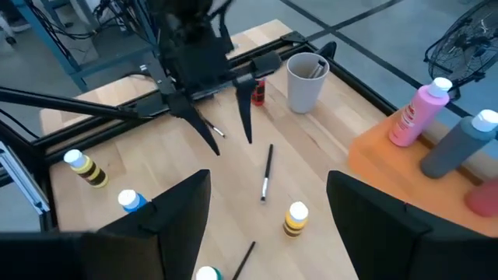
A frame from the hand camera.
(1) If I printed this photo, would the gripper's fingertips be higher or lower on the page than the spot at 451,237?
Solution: higher
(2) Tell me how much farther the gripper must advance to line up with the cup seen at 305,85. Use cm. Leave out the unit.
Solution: 42.8
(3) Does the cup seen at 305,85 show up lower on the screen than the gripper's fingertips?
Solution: nope
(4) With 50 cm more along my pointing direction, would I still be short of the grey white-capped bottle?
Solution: nope
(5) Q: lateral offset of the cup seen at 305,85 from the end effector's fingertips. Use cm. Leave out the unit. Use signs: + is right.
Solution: 10.7
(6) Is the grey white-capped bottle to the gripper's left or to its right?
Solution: right
